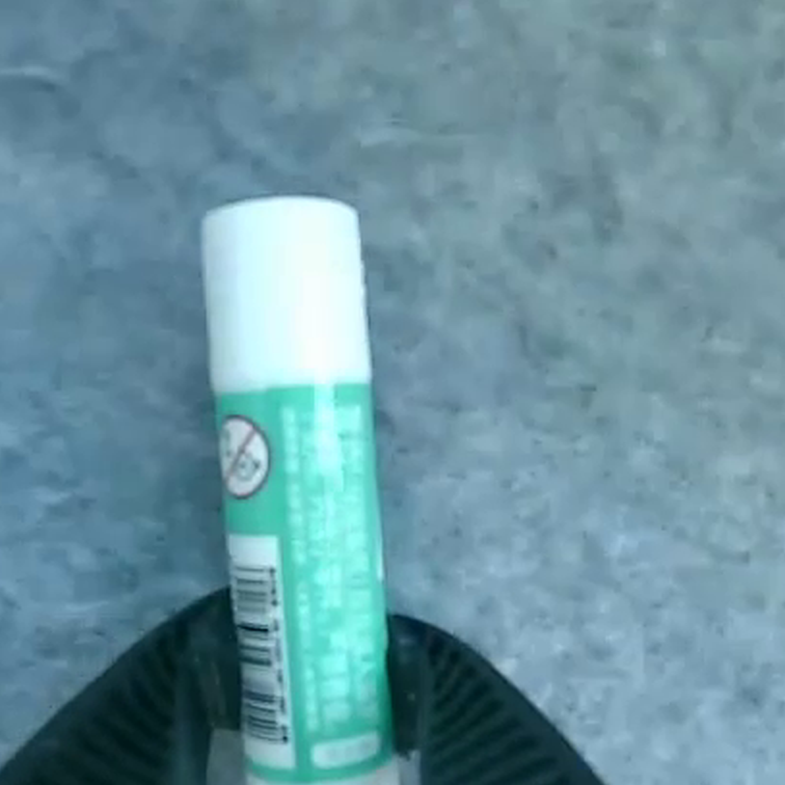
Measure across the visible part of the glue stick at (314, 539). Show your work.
Physical size ≈ 1.9 cm
Opposite edges: (229, 546), (379, 534)
Apparent size = √((379 - 229)² + (546 - 534)²) = 150 px
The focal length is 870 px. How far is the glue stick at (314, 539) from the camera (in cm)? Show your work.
Depth = focal length × physical size / apparent size = 870 × 1.9 / 150 = 11.0 cm
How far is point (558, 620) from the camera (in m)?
0.129
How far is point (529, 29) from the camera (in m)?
0.132
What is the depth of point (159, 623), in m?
0.128
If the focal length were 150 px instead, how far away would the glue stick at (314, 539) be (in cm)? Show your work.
Depth = focal length × physical size / apparent size = 150 × 1.9 / 150 = 1.9 cm
